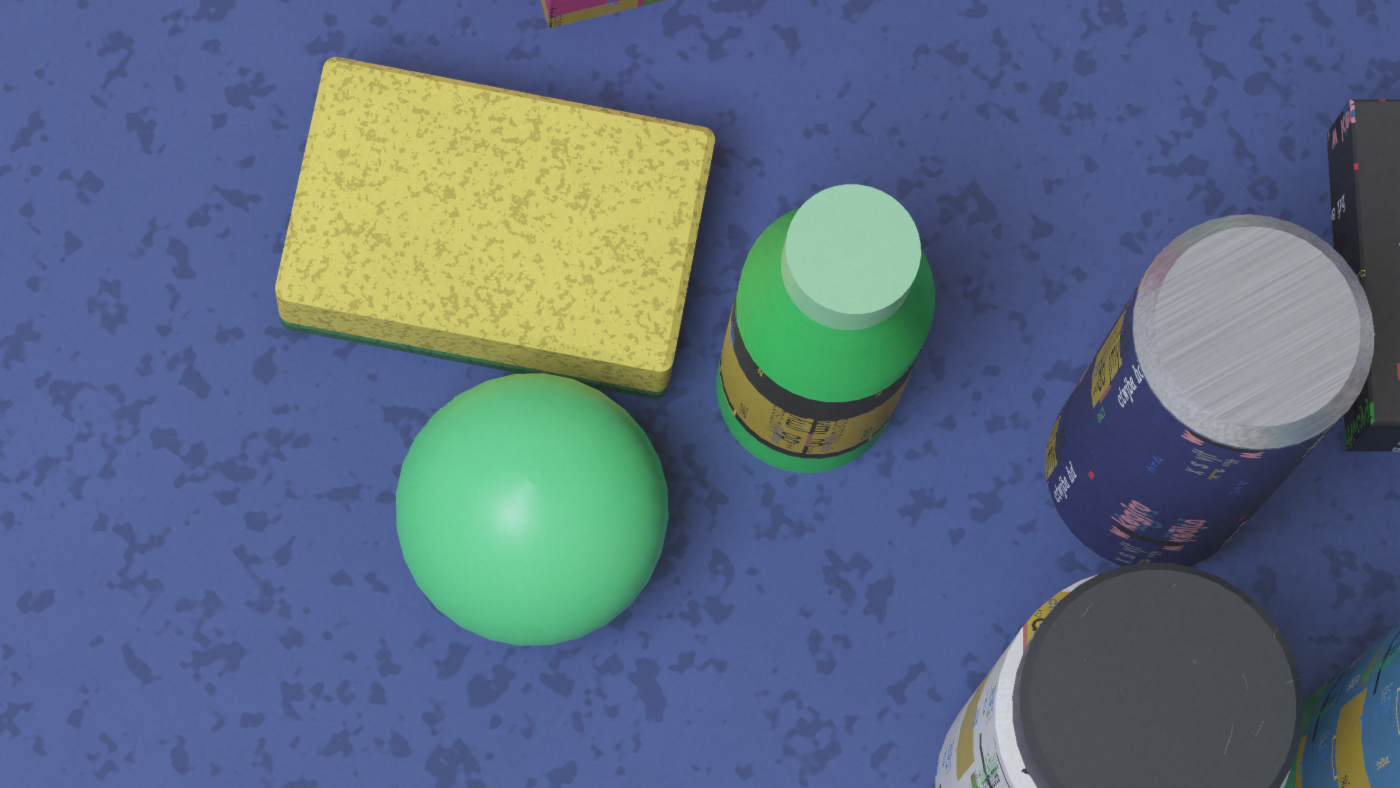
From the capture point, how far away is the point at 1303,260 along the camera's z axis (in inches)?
32.15

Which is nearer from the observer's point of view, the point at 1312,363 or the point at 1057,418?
the point at 1312,363

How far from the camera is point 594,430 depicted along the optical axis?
87.4 centimetres

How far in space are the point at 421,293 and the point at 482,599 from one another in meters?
0.084

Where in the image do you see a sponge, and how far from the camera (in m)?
(494,227), 0.917 m

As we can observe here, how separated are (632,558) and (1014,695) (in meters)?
0.116

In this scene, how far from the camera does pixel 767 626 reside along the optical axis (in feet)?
3.035

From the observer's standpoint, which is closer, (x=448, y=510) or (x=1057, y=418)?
(x=448, y=510)

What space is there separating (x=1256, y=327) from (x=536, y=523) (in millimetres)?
172

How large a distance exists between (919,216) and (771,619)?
11.2cm

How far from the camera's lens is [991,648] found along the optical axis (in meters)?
0.927

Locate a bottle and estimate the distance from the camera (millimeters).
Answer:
(825, 330), 842 millimeters

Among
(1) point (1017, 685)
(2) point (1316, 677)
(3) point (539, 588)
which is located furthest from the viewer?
(2) point (1316, 677)

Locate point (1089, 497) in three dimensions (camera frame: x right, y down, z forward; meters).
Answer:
(0.093, 0.025, 0.899)

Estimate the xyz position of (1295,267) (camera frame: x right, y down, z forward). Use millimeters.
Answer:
(129, -27, 816)

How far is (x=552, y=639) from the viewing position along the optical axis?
885mm

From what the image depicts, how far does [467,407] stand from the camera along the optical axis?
88.0 centimetres

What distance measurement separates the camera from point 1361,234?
93.2 cm

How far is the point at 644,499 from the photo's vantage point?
878 mm
